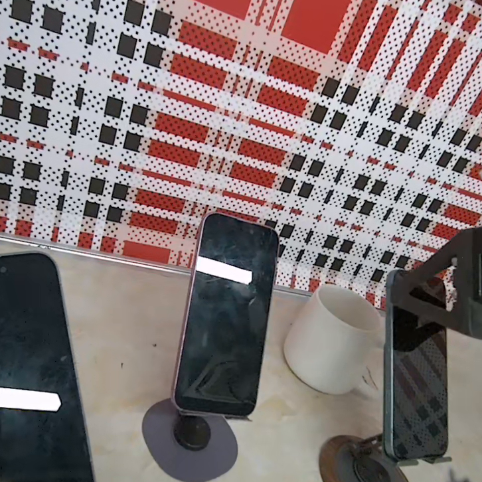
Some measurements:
Prompt: When the big phone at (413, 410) is moved to the white mug, does it go right or left in the photo?
[1] left [2] right
Response: [1] left

Prompt: Based on the photo, is the white mug too wide to grip with fingers that open to 2 inches?
[1] No [2] Yes
Response: [2] Yes

Prompt: Which way does the white mug have to go in the picture to reach the big phone? Up or down?
[1] up [2] down
Response: [2] down

